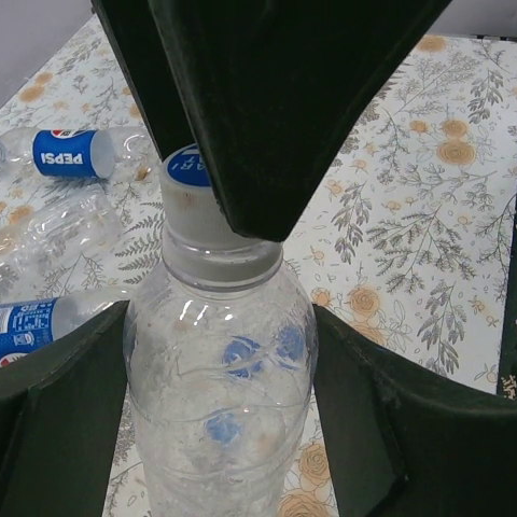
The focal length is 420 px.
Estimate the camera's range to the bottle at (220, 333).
0.109 m
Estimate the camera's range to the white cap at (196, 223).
0.094 m
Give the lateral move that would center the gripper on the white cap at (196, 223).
0.005 m to the left
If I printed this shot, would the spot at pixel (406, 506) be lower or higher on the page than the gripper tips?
lower
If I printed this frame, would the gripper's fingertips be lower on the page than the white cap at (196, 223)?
yes
